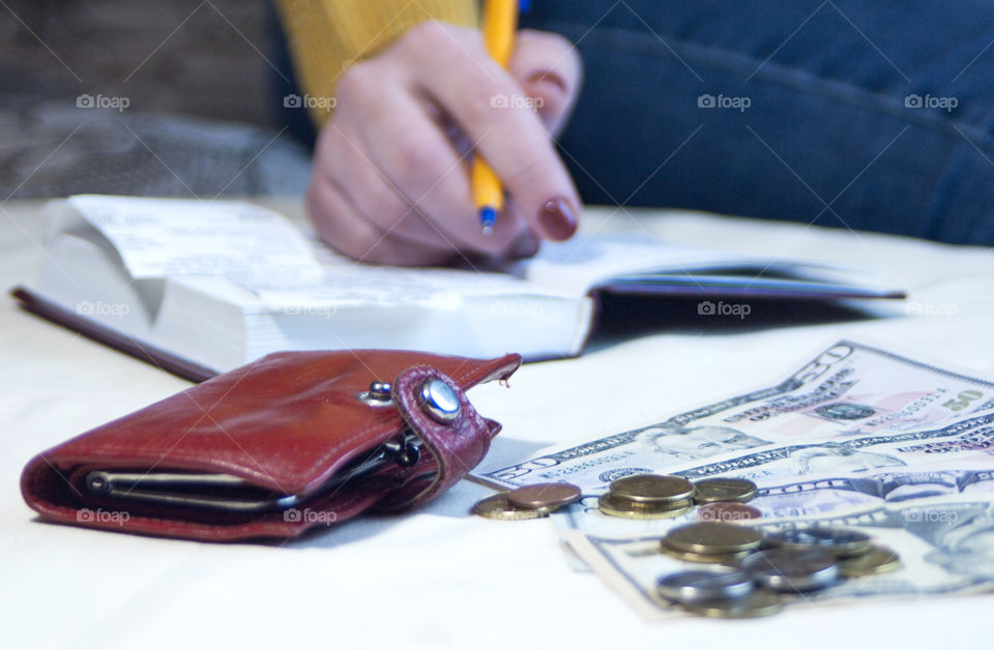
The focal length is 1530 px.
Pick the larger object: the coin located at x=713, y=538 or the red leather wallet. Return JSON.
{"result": "red leather wallet"}
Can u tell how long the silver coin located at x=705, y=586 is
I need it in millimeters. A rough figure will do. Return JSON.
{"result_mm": 18}
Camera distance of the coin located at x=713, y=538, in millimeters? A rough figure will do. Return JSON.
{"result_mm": 312}
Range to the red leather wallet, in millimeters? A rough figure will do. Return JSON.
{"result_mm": 325}
